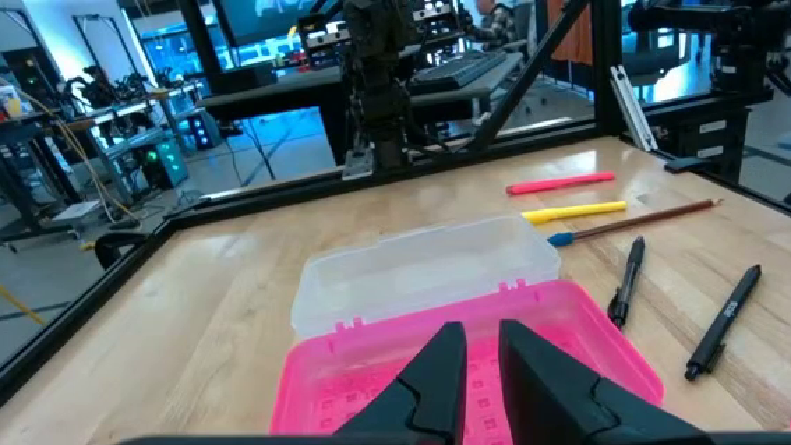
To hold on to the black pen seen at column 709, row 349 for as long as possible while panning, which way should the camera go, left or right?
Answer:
right
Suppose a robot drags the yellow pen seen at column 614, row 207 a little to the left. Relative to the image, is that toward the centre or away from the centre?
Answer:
toward the centre
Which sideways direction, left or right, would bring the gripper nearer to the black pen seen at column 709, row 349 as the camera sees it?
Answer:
right
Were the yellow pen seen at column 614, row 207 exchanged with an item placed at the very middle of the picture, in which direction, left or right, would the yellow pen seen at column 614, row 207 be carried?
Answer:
left
